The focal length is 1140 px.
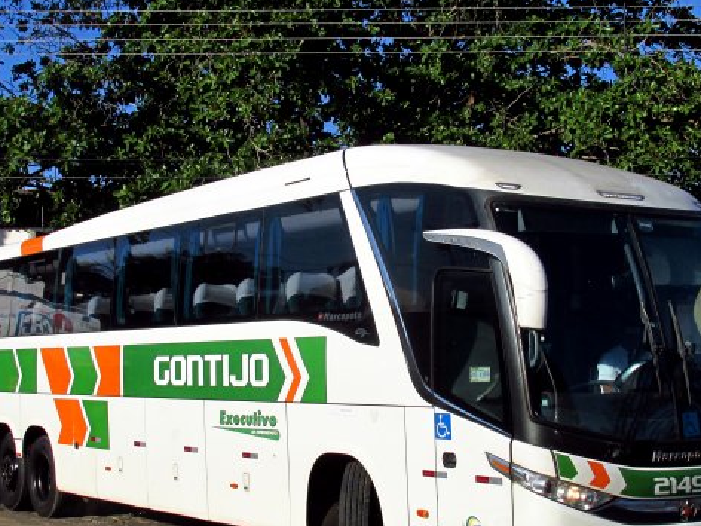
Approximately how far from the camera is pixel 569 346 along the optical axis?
7.91m

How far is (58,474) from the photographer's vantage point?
1437 cm

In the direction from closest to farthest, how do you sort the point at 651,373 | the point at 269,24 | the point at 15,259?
the point at 651,373 < the point at 15,259 < the point at 269,24

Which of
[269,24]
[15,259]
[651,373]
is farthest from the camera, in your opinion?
[269,24]

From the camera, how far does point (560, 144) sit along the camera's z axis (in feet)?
68.9

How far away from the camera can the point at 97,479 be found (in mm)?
13479

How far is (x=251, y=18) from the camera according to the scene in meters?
21.0

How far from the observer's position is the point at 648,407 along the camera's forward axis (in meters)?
7.88

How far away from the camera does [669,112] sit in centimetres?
1925

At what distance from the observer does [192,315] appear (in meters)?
11.6

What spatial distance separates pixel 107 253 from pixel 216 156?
7.11 metres

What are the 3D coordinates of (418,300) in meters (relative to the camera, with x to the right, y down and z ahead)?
(0.51, 0.29, 8.66)

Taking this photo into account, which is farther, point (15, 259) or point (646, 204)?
point (15, 259)

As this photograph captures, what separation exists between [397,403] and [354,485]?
96 cm

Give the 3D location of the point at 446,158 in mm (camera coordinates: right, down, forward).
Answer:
(745, -813, 8867)

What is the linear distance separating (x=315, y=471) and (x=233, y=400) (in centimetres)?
145

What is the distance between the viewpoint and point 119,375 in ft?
42.4

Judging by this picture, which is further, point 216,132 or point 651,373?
point 216,132

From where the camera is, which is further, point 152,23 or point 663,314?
point 152,23

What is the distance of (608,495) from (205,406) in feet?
15.9

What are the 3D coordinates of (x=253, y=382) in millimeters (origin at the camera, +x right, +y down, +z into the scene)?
(-905, 1113, 10608)

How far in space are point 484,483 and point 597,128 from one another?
12439mm

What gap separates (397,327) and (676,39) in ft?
48.6
